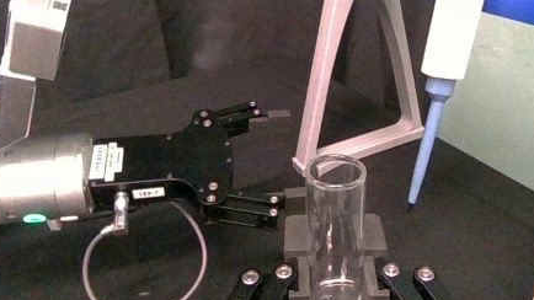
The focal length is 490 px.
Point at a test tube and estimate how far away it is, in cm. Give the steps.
Pixel: (334, 176)
Edges: (309, 242), (362, 241)
Span in the image = √((362 - 309)² + (242 - 241)²) = 53 px
Actual span ≈ 1.6 cm
Depth = focal length × actual span / span in the image = 490 × 1.6 / 53 = 14.8 cm
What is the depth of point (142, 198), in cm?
33.1
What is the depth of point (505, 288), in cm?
36.9
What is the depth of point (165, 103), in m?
0.701
